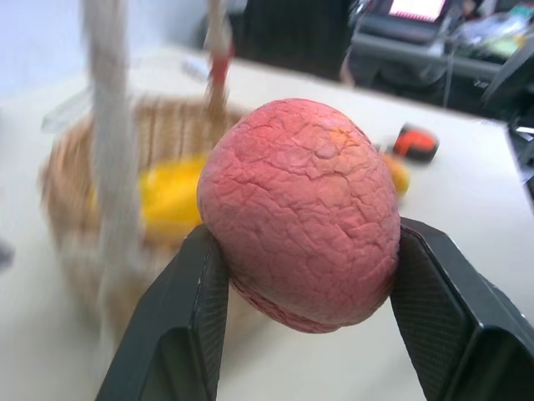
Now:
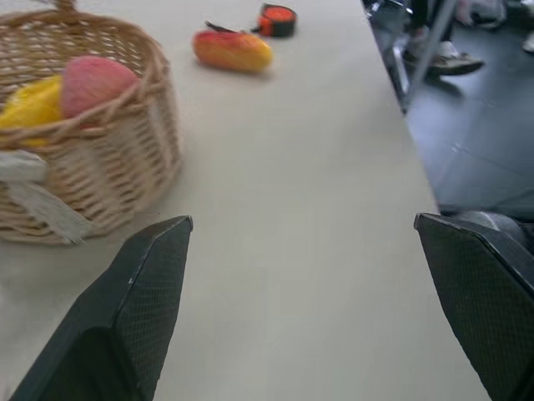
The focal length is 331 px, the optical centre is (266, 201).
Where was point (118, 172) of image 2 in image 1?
hidden
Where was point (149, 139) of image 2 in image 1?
hidden
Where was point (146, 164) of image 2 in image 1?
hidden
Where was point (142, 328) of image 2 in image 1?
on the gripper
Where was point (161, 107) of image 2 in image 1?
hidden
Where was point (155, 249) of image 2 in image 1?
on the gripper
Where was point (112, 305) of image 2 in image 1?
on the gripper
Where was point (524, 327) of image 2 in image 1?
on the gripper
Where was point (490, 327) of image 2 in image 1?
on the gripper
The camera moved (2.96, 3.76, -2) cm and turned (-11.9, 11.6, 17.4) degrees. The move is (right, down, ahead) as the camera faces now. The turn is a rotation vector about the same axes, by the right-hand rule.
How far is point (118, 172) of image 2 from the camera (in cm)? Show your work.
Match in image 1: hidden, so can't triangulate
Depth by eye ≈ 23.2 cm
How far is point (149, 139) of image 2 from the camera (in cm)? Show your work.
Match in image 1: hidden, so can't triangulate
Depth by eye ≈ 23.6 cm
